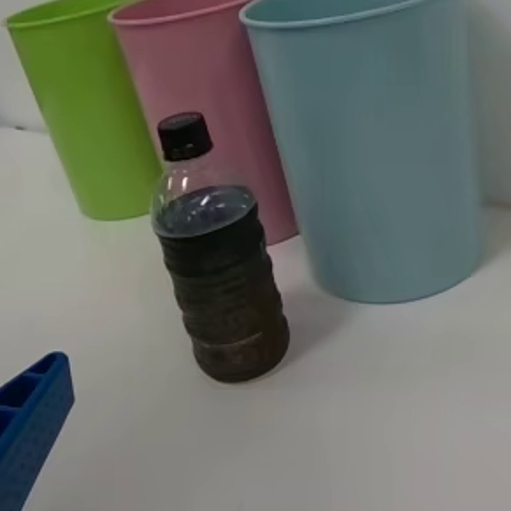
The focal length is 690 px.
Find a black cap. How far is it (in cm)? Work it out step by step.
Location: (188, 136)
Opposite edges: (160, 142), (208, 130)
Span in pixels = √((208 - 160)² + (142 - 130)²) = 49 px
True span ≈ 3.0 cm
Depth = focal length · true span / span in pixels = 690 · 3.0 / 49 = 42.2 cm
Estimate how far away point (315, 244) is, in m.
0.538
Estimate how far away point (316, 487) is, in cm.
38.2
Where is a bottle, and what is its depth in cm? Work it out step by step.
Location: (211, 237)
Opposite edges: (174, 117), (256, 377)
Span in pixels = √((256 - 174)² + (377 - 117)²) = 273 px
True span ≈ 18.4 cm
Depth = focal length · true span / span in pixels = 690 · 18.4 / 273 = 46.5 cm
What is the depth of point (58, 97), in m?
0.683
